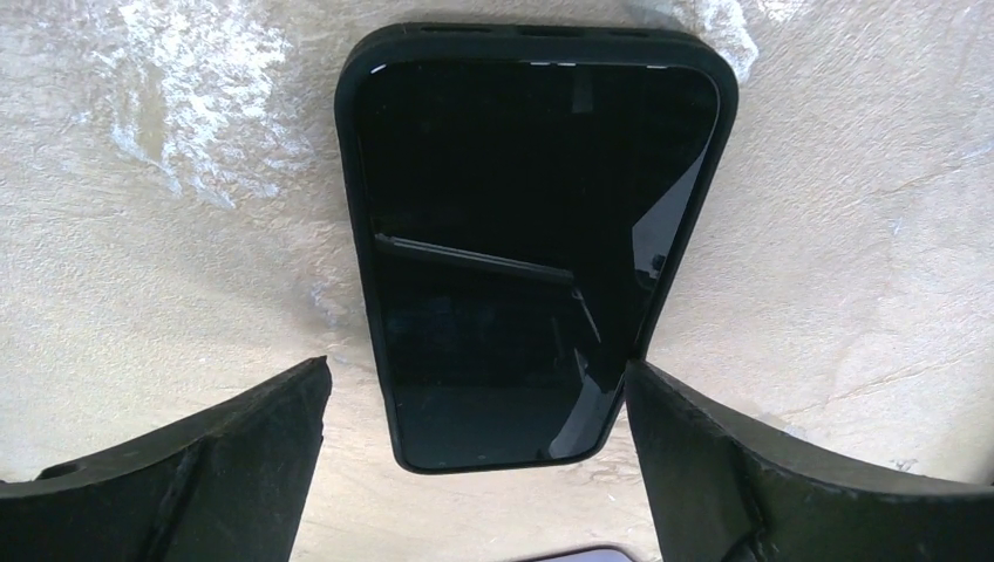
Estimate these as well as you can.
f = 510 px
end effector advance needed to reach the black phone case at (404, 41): 0.009 m
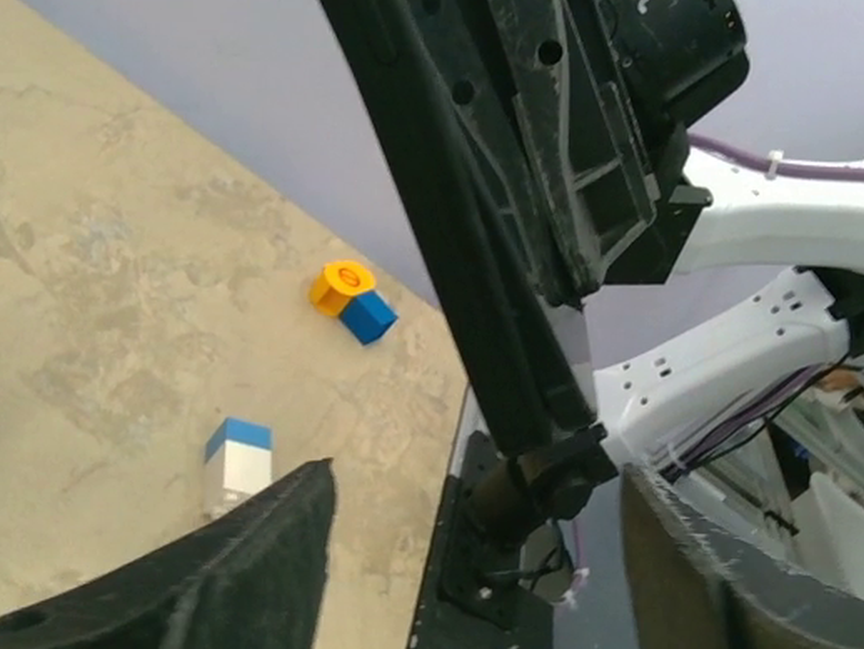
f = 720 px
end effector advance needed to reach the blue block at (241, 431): 0.203 m
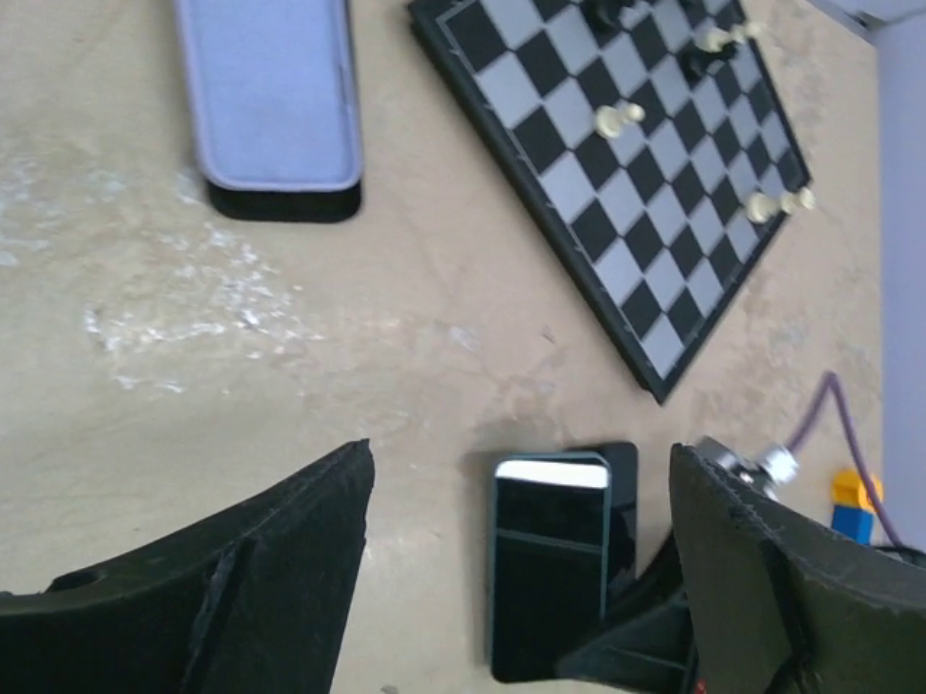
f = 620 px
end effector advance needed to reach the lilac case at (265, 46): 0.228 m
